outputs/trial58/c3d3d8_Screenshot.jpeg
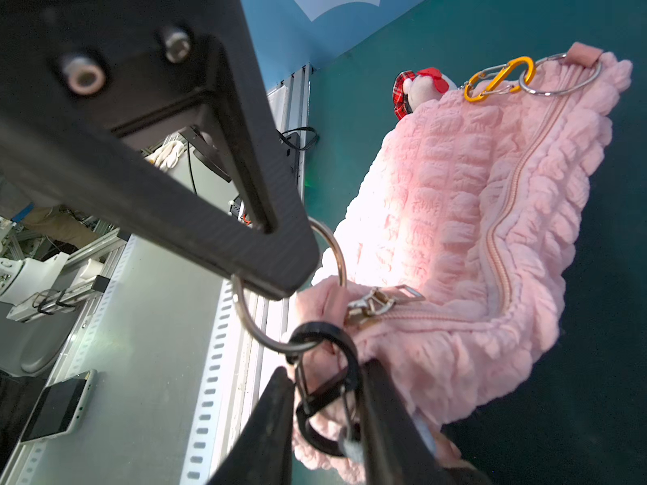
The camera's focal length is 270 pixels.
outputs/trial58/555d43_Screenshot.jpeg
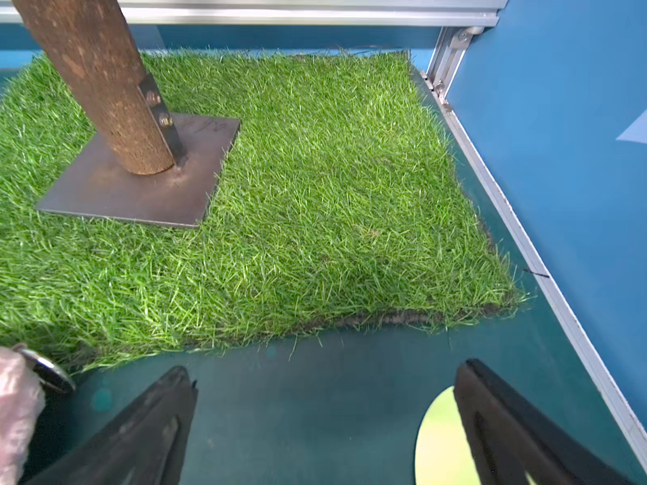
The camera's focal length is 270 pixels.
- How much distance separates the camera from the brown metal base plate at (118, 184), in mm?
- 247 millimetres
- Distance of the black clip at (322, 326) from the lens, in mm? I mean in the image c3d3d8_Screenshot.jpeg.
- 84 millimetres
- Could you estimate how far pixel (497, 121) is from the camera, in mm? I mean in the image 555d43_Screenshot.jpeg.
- 353 millimetres
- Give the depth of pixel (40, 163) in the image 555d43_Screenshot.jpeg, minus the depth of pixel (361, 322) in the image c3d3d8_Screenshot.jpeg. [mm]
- 155 millimetres
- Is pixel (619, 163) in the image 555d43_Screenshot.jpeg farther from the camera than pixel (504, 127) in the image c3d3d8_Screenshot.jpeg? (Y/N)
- Y
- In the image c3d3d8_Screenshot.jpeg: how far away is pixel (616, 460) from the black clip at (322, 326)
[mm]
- 184 millimetres
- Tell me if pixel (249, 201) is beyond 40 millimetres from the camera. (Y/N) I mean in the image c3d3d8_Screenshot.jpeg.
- Y
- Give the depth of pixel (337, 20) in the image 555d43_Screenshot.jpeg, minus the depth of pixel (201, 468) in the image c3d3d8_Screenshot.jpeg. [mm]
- 89 millimetres
